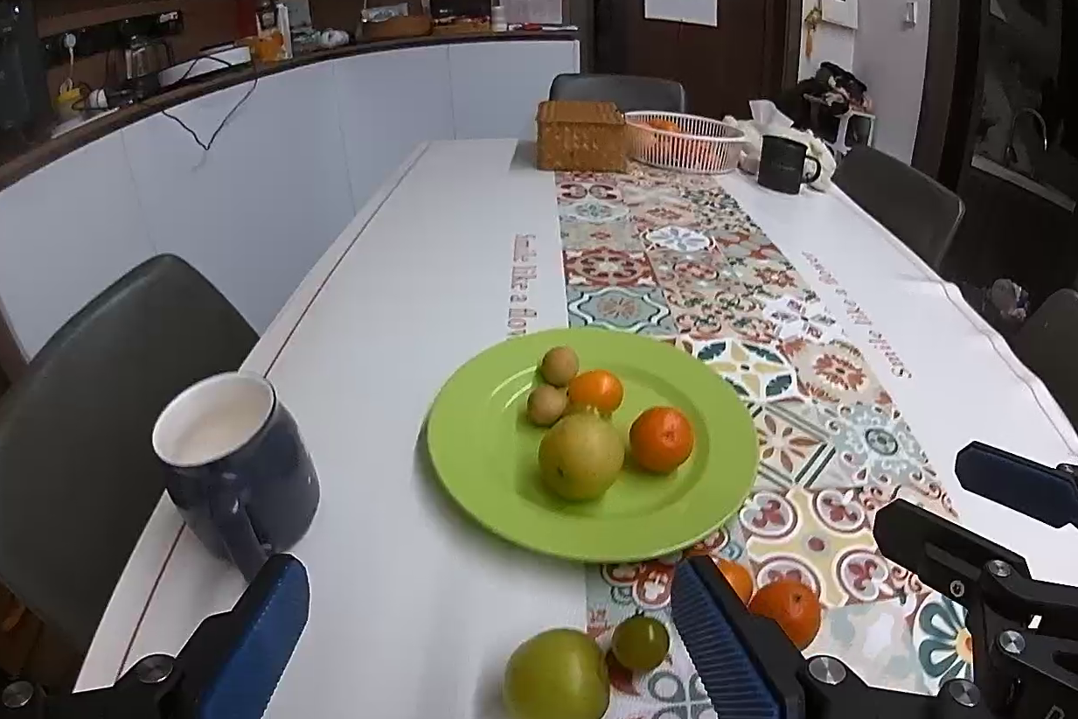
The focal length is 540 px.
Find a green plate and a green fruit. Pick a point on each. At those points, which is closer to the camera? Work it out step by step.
Green plate: pixel (483, 444), depth ~ 35.2 cm
Green fruit: pixel (556, 678), depth ~ 19.8 cm
Comparison: 19.8 < 35.2
Closer to the camera: green fruit
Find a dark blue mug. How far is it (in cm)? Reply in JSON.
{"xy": [240, 477], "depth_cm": 25.6}
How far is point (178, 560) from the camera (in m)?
0.30
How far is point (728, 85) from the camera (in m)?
1.91
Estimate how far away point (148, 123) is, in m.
0.80
